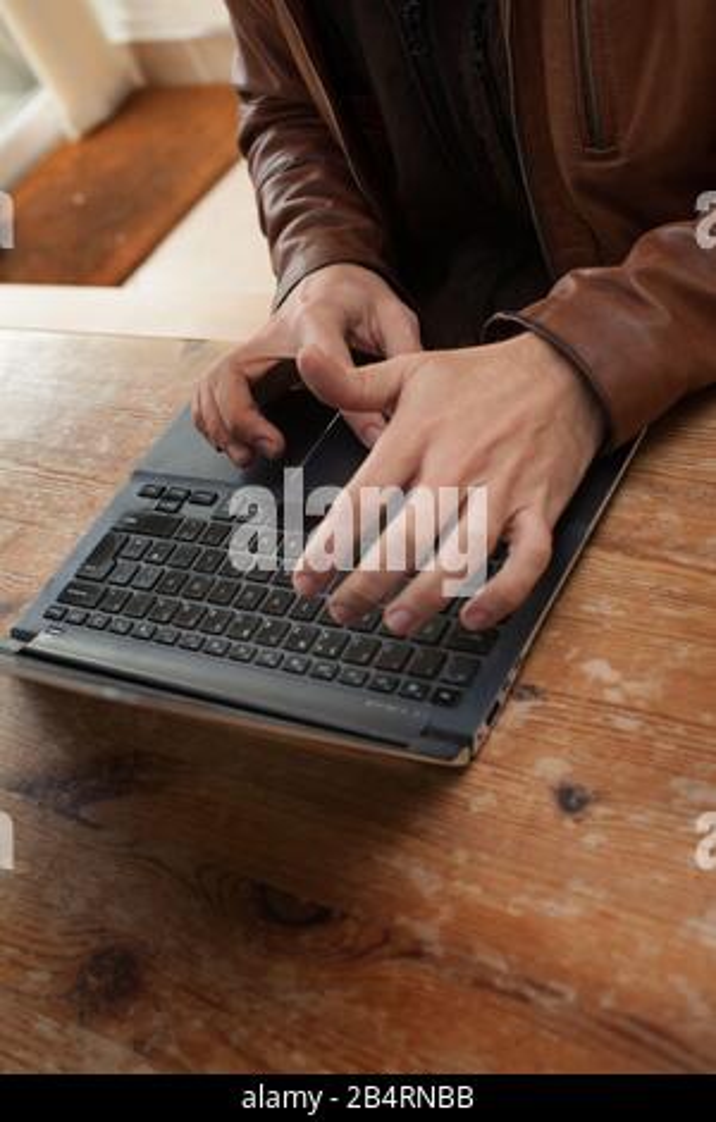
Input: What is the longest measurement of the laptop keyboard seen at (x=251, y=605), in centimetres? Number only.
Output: 25.5
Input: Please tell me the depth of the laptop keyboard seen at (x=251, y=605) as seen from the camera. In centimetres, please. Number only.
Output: 109.4
